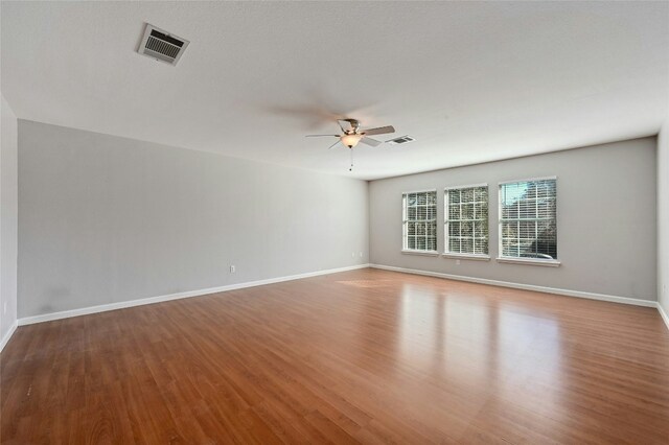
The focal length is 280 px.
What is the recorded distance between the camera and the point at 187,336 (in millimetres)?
3355

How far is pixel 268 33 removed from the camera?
6.88 feet

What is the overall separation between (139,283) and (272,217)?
110 inches

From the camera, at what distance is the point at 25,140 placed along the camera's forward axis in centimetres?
381

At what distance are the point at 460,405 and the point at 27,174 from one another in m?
5.71

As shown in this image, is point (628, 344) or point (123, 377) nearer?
point (123, 377)

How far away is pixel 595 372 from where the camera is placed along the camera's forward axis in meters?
2.49

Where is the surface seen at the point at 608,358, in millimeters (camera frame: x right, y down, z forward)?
(2663, 1324, 2740)

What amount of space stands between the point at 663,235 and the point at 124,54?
676 cm

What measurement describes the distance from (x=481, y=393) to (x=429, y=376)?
1.34 feet

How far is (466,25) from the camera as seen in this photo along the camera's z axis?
2004 millimetres

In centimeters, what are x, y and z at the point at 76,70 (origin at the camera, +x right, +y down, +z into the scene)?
(-236, -139, 259)

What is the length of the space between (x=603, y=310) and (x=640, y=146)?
8.96 feet

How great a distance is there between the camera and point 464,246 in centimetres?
677

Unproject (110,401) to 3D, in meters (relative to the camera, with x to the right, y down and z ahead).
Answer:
(-1.68, 1.34, 2.11)

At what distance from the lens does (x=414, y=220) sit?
7.82 m

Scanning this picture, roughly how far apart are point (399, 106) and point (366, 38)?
52.6 inches

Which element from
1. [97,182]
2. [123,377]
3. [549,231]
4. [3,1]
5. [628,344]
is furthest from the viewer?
[549,231]

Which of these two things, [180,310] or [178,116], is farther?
[180,310]

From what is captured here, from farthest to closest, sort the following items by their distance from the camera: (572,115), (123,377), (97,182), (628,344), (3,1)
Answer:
1. (97,182)
2. (572,115)
3. (628,344)
4. (123,377)
5. (3,1)

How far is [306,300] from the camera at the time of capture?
4.94m

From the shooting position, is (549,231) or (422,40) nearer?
(422,40)

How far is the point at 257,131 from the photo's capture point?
166 inches
